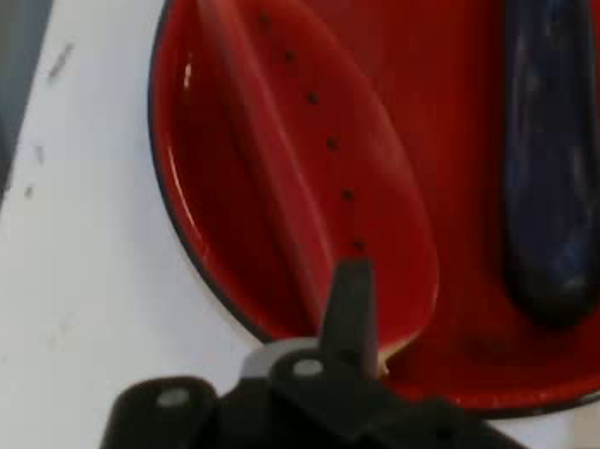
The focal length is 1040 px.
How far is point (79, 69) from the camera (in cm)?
43.6
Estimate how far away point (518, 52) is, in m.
0.371
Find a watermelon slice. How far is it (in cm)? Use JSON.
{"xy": [324, 148], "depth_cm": 33.6}
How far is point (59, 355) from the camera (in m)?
0.395
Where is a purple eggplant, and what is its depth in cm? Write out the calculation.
Position in the image: (556, 191)
Edge pixels: (504, 60), (595, 57)
Size in pixels = √((595 − 504)² + (60 − 57)²) = 91 px
Actual size ≈ 3.2 cm
Depth = focal length × actual size ÷ size in pixels = 1040 × 3.2 ÷ 91 = 36.6 cm
